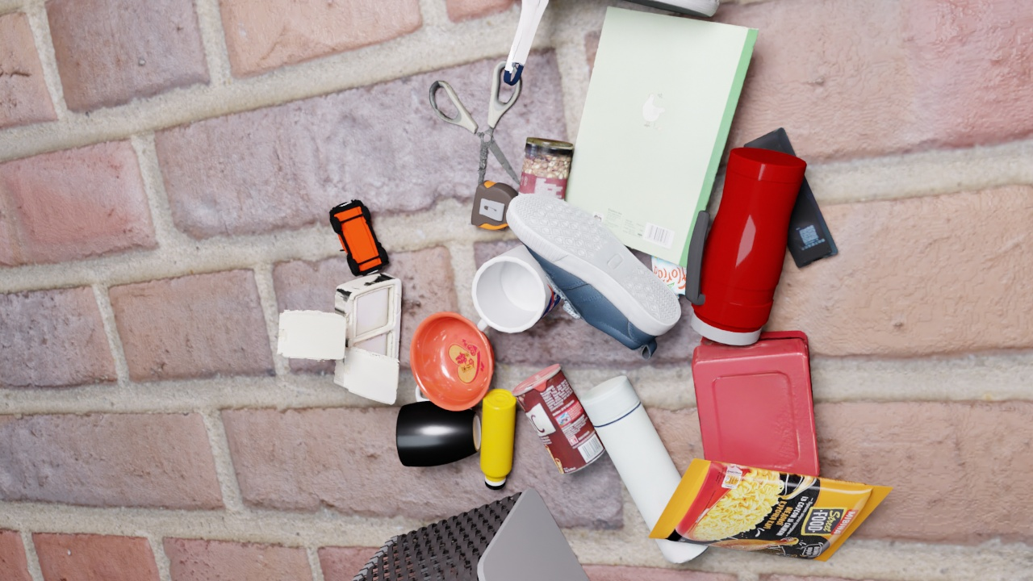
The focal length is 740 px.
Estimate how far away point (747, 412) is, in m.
0.792
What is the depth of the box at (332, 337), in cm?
92.7
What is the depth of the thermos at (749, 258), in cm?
78.6
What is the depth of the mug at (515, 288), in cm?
90.4
